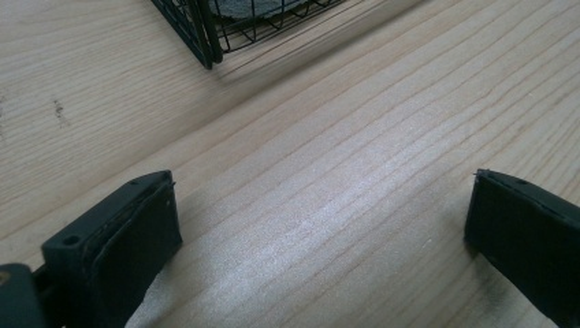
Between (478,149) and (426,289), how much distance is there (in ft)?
0.18

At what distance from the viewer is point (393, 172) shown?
10.6 cm

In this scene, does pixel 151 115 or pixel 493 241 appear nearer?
pixel 493 241

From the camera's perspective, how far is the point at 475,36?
13.7 centimetres

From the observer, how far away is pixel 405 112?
0.386 ft

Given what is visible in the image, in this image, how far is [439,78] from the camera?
0.12 m

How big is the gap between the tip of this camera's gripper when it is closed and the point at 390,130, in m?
0.03

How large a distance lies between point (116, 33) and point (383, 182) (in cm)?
13.8

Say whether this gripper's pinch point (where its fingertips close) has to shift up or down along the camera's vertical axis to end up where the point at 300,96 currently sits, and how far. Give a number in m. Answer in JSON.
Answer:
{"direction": "up", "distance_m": 0.034}

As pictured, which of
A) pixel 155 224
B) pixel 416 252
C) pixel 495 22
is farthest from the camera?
pixel 495 22

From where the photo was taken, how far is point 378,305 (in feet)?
0.28

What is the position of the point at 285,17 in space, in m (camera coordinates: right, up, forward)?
(-0.002, 0.071, 0.143)

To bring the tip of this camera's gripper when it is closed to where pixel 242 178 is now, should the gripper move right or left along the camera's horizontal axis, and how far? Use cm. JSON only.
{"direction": "left", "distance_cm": 2.7}

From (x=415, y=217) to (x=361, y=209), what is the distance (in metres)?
0.02

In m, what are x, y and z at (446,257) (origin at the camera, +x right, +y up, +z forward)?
(0.050, -0.030, 0.093)

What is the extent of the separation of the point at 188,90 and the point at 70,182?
5.5cm

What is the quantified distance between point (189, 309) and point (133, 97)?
8.6 cm

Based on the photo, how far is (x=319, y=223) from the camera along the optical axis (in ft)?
0.32

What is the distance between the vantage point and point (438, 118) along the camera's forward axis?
0.12 metres

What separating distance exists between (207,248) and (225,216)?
11mm

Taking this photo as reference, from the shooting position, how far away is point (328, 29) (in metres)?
0.14

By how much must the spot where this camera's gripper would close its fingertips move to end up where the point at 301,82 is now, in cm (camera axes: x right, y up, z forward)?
(-0.5, 4.1, 1.2)

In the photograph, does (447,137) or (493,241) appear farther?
(447,137)

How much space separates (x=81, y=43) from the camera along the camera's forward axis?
13.7cm

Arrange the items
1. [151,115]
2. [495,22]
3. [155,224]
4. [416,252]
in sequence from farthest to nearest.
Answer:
[495,22] → [151,115] → [416,252] → [155,224]

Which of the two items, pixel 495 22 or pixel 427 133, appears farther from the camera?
pixel 495 22

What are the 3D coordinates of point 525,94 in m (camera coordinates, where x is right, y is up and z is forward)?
(0.098, 0.028, 0.121)
